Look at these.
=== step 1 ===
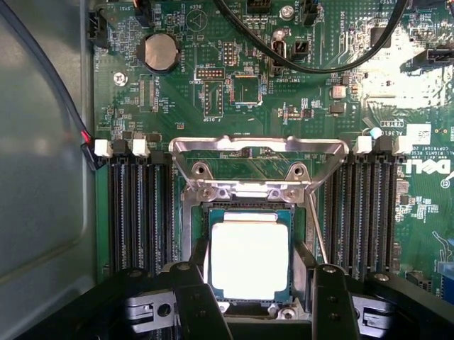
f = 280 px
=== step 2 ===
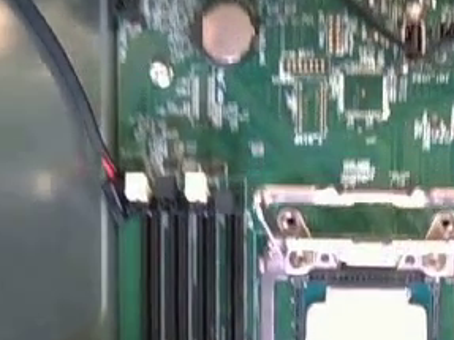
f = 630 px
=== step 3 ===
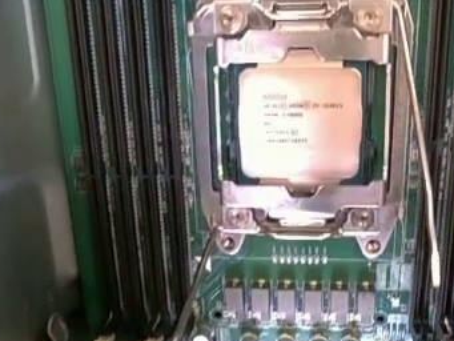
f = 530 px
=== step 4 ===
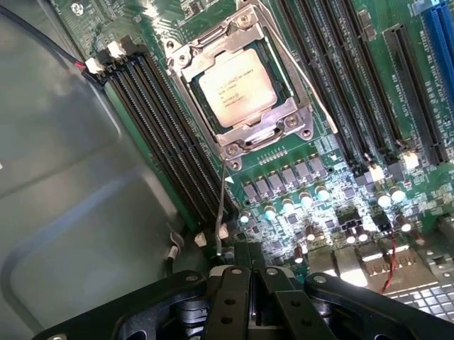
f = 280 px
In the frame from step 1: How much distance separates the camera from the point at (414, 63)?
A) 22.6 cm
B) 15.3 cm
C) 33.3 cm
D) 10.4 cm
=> B
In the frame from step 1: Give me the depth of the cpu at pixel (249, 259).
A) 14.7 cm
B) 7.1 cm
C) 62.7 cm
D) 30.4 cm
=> A
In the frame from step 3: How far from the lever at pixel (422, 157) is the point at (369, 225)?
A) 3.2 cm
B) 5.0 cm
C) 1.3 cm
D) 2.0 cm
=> A
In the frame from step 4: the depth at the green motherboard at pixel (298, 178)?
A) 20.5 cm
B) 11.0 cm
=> A
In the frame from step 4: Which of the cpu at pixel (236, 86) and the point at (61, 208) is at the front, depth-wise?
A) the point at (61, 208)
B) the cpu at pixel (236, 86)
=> A
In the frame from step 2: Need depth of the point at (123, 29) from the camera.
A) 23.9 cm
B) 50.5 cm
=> A
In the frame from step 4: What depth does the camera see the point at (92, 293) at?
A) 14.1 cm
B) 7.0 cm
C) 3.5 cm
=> A
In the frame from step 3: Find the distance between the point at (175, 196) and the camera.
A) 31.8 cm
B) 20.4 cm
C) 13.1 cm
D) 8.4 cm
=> B
